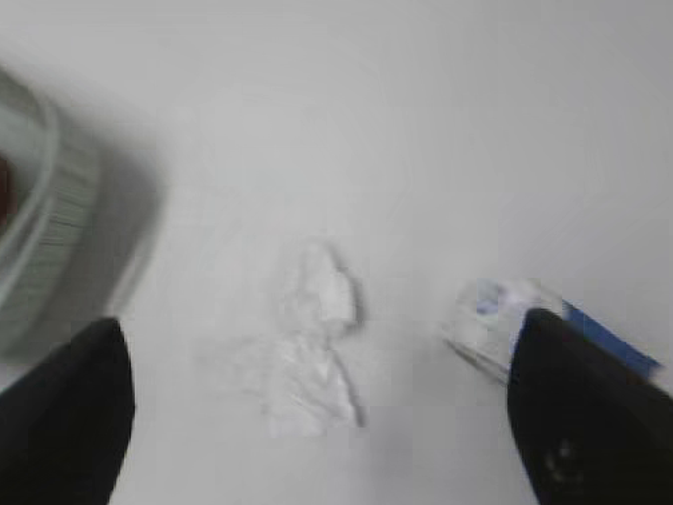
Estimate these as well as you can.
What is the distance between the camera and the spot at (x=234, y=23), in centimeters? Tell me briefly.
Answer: The estimated depth of the spot at (x=234, y=23) from the camera is 36.8 cm.
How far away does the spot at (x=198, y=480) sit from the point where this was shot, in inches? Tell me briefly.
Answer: In this image, the depth of the spot at (x=198, y=480) is roughly 14.1 in.
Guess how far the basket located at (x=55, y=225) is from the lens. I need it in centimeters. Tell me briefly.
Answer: From the lens, the basket located at (x=55, y=225) is about 32.4 cm away.
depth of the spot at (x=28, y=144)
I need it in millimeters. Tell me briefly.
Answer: The depth of the spot at (x=28, y=144) is 370 mm.
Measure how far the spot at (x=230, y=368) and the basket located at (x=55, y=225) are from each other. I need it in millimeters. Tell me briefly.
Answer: The distance of the spot at (x=230, y=368) from the basket located at (x=55, y=225) is about 117 mm.
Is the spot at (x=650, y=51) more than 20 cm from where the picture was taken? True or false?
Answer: true
